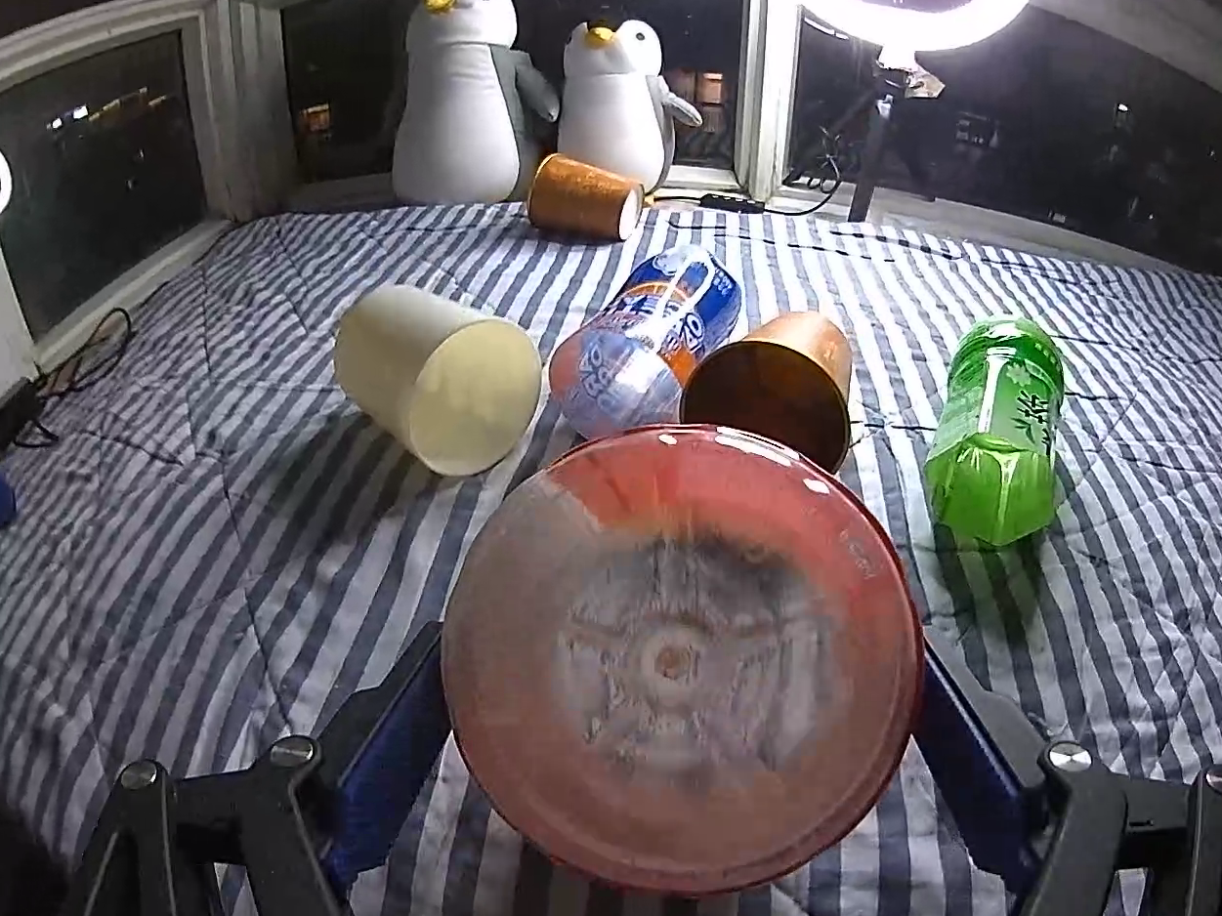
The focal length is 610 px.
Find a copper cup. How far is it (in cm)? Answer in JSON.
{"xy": [781, 384], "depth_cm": 24.7}
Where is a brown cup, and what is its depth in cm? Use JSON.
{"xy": [575, 199], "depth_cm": 47.0}
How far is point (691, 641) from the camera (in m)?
0.091
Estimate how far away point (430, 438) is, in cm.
24.8
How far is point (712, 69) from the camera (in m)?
0.594
